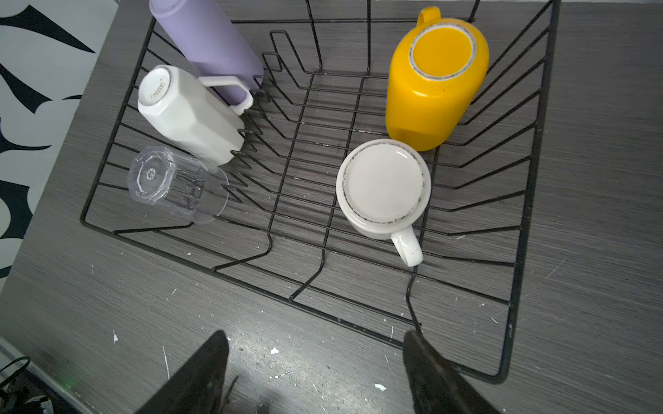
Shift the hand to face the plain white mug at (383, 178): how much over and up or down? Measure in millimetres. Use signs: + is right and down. (55, -19)
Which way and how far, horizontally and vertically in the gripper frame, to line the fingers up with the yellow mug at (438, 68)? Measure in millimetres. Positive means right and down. (98, -100)
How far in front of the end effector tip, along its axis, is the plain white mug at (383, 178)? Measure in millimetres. 131
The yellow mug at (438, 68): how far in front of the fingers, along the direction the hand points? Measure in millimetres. 159
